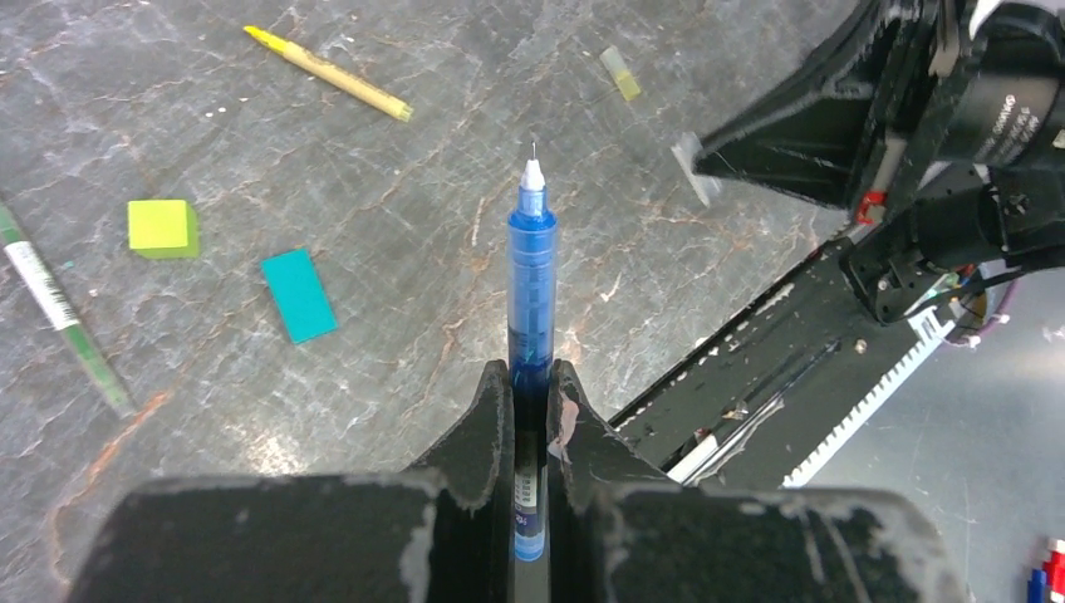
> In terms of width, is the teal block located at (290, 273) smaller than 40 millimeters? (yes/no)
Yes.
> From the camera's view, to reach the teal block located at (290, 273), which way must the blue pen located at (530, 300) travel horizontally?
Left.
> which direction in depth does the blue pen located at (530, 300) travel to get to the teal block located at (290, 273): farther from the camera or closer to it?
Farther.
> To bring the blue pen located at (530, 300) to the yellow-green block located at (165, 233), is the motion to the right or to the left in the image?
Left.
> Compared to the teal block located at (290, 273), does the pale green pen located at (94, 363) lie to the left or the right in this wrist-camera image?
Left.
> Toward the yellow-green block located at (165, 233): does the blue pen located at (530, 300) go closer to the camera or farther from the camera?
Farther.
